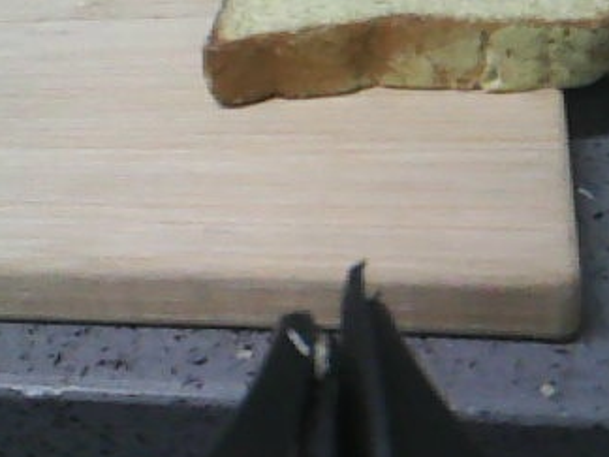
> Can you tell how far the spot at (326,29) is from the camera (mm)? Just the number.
224
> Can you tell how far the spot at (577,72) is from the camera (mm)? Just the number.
224
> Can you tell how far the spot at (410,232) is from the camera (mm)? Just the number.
192
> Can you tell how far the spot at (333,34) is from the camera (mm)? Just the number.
224
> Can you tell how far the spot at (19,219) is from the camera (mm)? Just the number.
211
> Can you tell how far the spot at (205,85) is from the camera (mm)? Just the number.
246
